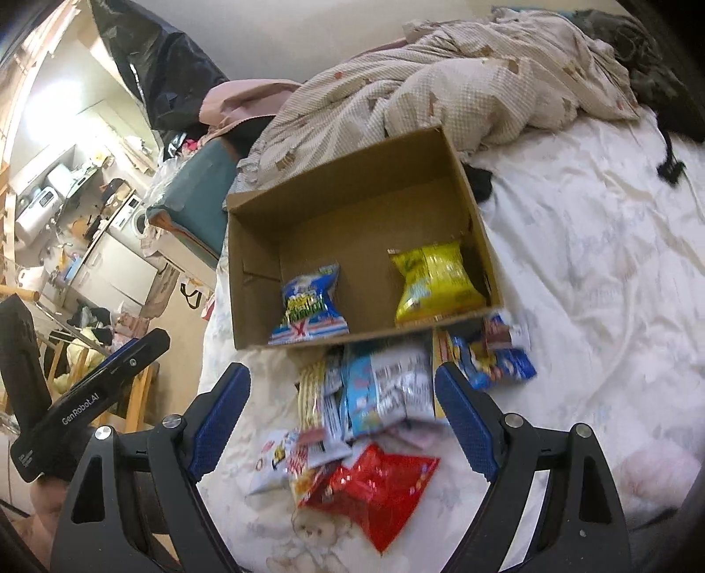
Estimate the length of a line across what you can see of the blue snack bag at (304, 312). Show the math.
Actual span ≈ 7.9 cm
Edges: (298, 276), (309, 340)
Apparent span = √((309 − 298)² + (340 − 276)²) = 65 px
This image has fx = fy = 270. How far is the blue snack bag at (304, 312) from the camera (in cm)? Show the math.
Depth = focal length × actual span / apparent span = 270 × 7.9 / 65 = 32.8 cm
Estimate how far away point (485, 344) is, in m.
0.184
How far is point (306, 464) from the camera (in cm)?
21.5
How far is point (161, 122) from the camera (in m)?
0.738
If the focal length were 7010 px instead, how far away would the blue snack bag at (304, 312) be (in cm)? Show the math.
Depth = focal length × actual span / apparent span = 7010 × 7.9 / 65 = 852.0 cm
